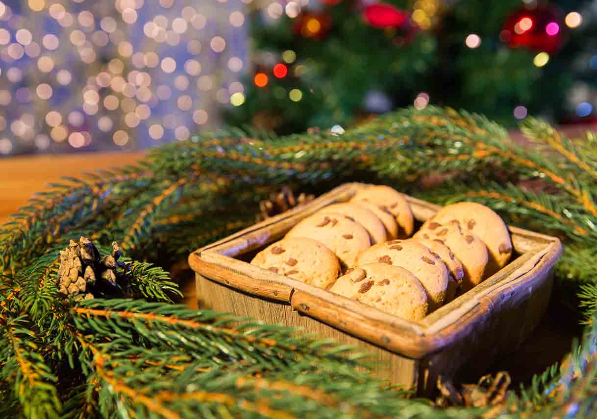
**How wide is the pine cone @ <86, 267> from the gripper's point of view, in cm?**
I'd estimate 4.1 cm.

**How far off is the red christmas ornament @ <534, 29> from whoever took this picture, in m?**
It's 1.021 m away.

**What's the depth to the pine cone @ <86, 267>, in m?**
Depth: 0.493 m.

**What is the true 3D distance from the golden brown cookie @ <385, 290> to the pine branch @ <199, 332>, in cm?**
About 11.8 cm, straight-line.

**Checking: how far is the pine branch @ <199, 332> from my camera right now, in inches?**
Approximately 18.2 in.

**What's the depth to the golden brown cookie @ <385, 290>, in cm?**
49.9 cm, roughly.

